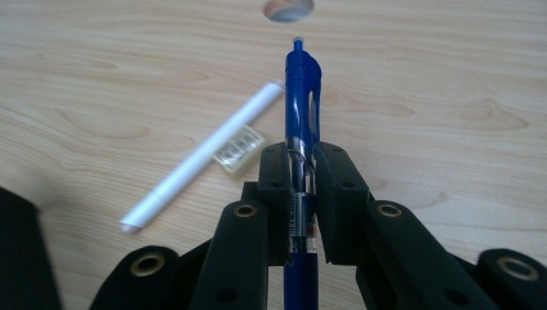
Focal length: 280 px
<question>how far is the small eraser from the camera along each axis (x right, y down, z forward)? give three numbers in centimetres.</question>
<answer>(-2.3, 0.0, 18.1)</answer>
